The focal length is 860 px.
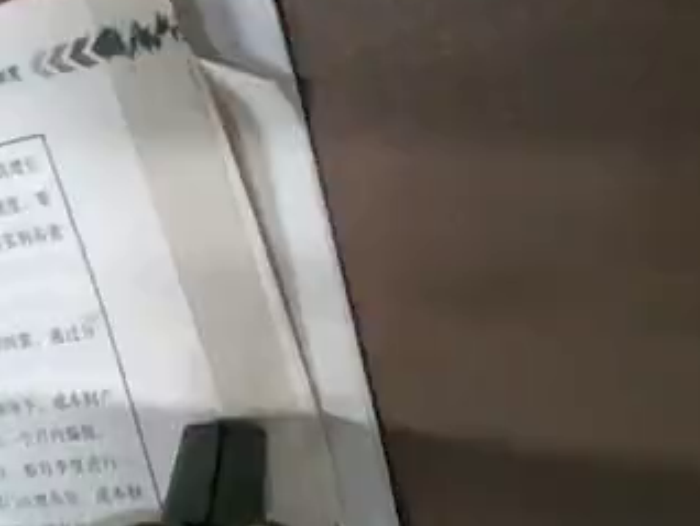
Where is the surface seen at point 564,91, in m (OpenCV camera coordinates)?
(0.030, -0.024, 0.119)

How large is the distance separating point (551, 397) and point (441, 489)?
0.03 m

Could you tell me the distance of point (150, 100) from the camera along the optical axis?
13.5 centimetres

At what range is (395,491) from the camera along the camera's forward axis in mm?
154

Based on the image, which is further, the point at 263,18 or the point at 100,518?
the point at 100,518

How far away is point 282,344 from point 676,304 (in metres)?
0.06

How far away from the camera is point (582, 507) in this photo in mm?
139

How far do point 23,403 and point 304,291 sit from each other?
57 mm

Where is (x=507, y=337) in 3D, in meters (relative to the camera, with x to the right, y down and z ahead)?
(0.024, 0.011, 0.135)

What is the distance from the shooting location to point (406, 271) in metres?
0.14

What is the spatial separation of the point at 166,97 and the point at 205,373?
47mm

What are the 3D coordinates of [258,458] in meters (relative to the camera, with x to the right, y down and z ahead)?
(-0.015, 0.031, 0.139)

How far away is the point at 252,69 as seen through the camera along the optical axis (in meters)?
0.14

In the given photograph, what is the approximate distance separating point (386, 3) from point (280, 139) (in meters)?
0.03

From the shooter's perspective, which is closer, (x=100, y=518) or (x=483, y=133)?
(x=483, y=133)

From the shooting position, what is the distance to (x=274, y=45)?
5.29 inches

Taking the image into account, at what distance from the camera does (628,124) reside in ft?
0.38

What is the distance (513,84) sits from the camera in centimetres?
12.1

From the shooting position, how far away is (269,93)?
0.14 metres
